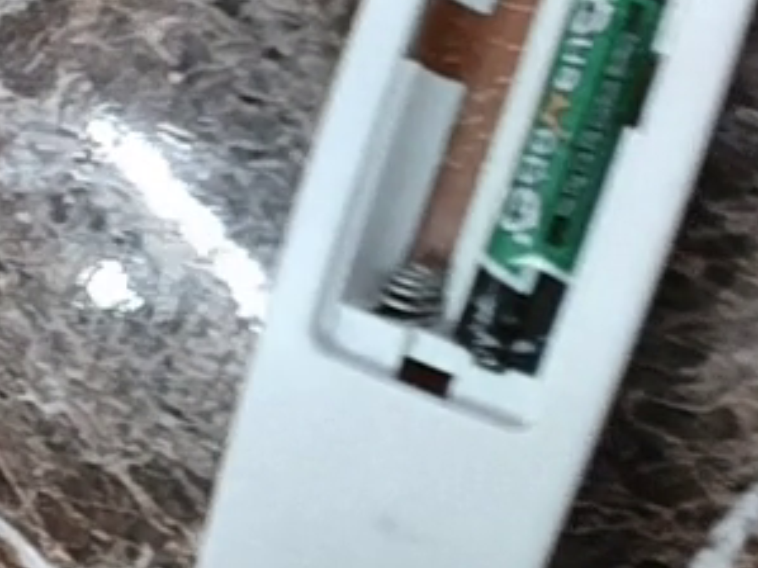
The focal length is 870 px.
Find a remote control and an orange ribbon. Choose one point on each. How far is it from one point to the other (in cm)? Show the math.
Remote control: at (368, 554), depth ≈ 8.4 cm
Orange ribbon: at (482, 74), depth ≈ 8.3 cm
Gap in the image plane ≈ 4.9 cm
Depth gap = 8.4 - 8.3 = 0.1 cm
Distance = √(gap in the image plane² + depth gap²) = √(4.9² + 0.1²) = 4.9 cm
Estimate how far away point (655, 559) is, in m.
0.100
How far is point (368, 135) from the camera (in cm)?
8.2
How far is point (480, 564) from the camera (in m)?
0.082
